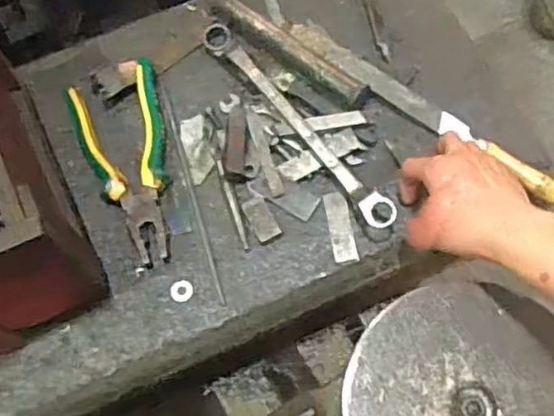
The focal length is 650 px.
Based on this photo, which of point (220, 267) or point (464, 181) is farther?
point (220, 267)

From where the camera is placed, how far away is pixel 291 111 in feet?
1.893

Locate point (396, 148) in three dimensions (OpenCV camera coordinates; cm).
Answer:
(10.5, -5.2, 57.1)

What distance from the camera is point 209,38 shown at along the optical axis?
2.053 ft

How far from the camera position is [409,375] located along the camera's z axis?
0.480m

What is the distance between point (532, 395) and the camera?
475mm

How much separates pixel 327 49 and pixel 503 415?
345 millimetres

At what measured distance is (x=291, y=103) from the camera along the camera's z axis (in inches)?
23.24

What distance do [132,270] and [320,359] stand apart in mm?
214

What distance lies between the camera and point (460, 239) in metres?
0.459

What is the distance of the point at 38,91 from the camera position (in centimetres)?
61.1

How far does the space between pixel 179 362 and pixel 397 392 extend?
177mm

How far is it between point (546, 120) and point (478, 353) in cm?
115.6

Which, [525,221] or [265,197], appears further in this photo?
[265,197]

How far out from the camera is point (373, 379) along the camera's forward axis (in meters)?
0.478

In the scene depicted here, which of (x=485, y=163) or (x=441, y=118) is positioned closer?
(x=485, y=163)

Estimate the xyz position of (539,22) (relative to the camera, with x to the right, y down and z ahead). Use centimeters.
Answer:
(62.2, -43.9, 153.3)

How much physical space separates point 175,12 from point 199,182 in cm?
18.1

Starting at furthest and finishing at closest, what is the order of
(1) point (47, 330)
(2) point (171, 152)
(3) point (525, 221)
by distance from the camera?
(2) point (171, 152) > (1) point (47, 330) > (3) point (525, 221)

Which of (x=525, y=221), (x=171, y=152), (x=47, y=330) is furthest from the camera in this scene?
(x=171, y=152)

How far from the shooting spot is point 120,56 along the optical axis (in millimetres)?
628

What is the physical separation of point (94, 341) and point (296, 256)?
18.1cm

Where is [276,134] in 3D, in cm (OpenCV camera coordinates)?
(-0.1, -6.6, 58.4)
